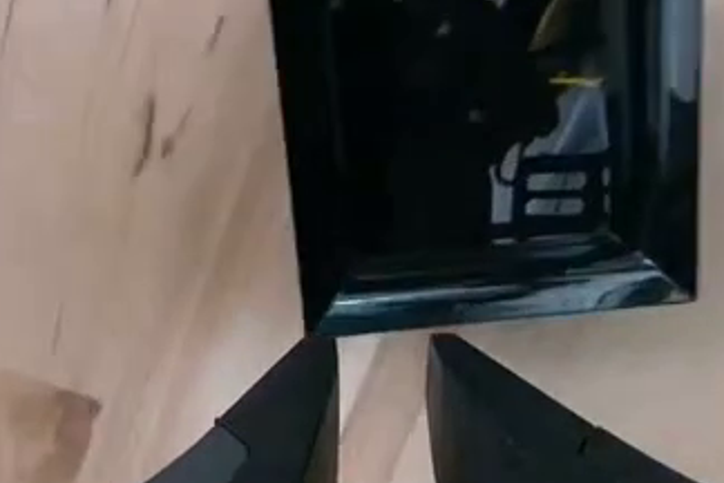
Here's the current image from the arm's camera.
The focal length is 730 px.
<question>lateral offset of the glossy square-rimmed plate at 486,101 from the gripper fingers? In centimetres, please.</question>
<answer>right 1.5</answer>
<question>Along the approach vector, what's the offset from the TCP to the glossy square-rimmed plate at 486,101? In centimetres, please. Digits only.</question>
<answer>1.8</answer>
